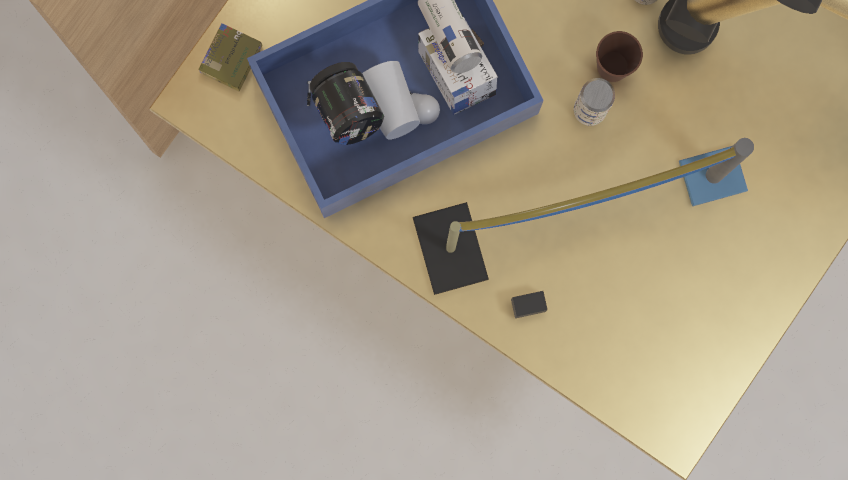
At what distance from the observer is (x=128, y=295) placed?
12.937 feet

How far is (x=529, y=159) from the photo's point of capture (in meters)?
3.168

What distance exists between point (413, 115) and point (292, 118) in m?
0.215

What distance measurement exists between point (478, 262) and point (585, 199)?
9.61 inches

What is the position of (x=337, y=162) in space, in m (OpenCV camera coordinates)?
(-0.137, -0.123, 3.161)

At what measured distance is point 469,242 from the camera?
10.292ft

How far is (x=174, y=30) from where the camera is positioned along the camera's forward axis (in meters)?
3.415

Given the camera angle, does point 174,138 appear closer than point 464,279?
No

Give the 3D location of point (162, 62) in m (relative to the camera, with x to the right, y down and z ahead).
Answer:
(-0.457, -0.310, 3.482)

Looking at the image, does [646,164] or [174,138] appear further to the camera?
[174,138]

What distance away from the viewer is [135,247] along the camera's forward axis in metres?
3.954

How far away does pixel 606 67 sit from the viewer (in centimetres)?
318.1

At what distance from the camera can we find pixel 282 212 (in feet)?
13.008

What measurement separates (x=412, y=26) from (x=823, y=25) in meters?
0.660

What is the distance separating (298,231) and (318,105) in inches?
37.59

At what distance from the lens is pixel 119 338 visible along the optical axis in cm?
393.4

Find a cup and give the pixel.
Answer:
(618, 56)
